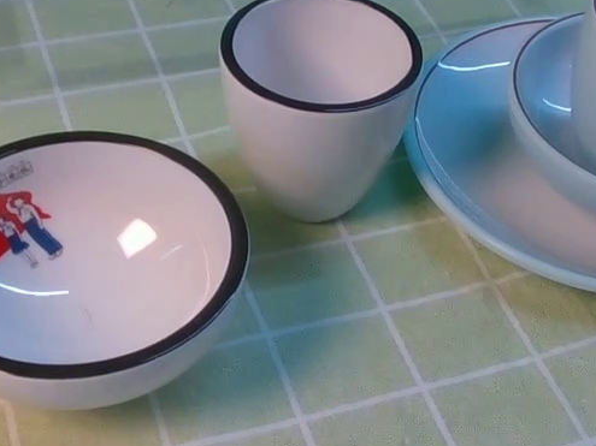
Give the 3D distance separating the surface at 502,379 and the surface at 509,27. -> 19.9 centimetres
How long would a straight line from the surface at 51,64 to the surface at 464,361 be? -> 24.5 centimetres
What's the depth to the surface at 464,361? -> 40.3 centimetres
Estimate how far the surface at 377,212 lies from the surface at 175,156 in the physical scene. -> 9.9 centimetres
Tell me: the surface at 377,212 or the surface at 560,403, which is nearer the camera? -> The surface at 560,403
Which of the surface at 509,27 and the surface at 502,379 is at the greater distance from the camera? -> The surface at 509,27
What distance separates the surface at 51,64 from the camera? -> 51.6 centimetres
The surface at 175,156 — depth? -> 40.0 centimetres
